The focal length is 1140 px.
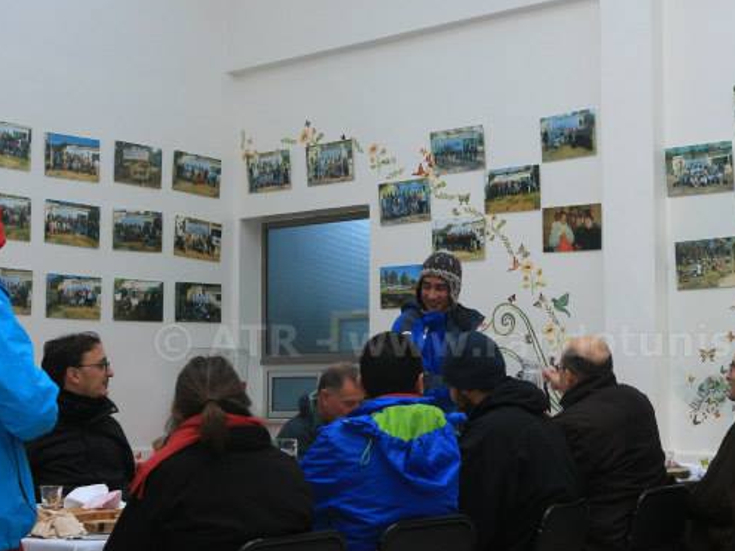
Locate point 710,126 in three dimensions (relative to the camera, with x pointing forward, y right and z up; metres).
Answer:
(6.44, 1.97, 0.86)

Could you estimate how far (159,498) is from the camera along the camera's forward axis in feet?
9.62

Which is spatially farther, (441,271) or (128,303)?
(128,303)

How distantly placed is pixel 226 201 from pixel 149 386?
1.57 metres

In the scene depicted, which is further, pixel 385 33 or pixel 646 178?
pixel 385 33

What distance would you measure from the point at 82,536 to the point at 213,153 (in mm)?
5475

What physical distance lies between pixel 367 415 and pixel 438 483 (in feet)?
0.99

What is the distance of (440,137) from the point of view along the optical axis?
7.66m

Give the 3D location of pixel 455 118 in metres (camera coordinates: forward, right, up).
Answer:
(7.60, 0.58, 1.04)

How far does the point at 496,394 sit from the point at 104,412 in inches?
63.7

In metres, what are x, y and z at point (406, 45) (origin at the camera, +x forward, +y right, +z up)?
(7.92, 0.27, 1.57)

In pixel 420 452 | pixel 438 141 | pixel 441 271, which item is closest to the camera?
pixel 420 452

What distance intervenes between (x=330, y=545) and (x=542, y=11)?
4973 mm

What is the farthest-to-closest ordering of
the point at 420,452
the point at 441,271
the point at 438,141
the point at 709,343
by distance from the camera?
the point at 438,141
the point at 709,343
the point at 441,271
the point at 420,452

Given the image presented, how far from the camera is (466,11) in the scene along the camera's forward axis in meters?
7.54

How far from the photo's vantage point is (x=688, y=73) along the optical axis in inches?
258

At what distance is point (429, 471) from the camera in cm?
341

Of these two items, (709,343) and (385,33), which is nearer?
(709,343)

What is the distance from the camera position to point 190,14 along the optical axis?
337 inches

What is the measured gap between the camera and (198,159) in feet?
27.9

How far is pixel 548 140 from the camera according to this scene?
7081mm

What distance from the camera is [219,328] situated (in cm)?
852

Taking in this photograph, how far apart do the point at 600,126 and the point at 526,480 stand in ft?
11.9
